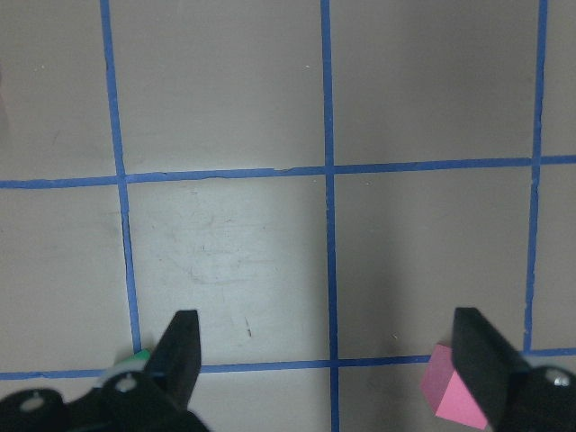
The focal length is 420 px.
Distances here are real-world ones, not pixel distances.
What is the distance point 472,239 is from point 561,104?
0.181 metres

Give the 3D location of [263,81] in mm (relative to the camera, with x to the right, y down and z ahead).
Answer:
(-36, -148, 468)

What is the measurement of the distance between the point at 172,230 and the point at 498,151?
15.27 inches

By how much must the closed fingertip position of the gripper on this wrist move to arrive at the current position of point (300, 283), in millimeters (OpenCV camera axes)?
(-6, 45, 345)

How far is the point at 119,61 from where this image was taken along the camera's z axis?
0.462 metres

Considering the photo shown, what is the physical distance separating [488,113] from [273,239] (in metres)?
0.285

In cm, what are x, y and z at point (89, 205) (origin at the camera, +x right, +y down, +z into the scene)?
(-23.8, -1.0, 48.5)

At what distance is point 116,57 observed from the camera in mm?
461

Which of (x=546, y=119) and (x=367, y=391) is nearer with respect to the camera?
(x=546, y=119)

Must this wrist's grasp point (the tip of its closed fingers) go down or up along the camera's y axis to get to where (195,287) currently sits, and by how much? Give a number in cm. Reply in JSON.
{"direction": "down", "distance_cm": 4.9}

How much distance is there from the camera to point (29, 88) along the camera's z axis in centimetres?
46.4

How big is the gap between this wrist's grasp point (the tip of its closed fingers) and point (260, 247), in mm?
341

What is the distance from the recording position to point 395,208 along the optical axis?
49.2 cm

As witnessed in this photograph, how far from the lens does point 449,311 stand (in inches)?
20.19

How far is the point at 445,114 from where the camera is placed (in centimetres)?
47.7

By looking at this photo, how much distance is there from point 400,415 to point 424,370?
2.64 inches

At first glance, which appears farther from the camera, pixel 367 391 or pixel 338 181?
pixel 367 391

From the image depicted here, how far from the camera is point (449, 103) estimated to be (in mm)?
475

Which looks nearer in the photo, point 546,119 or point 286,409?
point 546,119

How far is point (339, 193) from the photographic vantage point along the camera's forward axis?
488 millimetres

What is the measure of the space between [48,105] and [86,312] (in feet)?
0.799

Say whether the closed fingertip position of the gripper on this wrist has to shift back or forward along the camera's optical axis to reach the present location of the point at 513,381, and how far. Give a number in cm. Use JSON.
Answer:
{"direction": "back", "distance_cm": 5.3}

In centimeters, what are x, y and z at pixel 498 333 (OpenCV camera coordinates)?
(6.0, 3.5, 12.3)

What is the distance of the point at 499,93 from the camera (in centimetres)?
47.4

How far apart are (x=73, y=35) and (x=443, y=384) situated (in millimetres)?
562
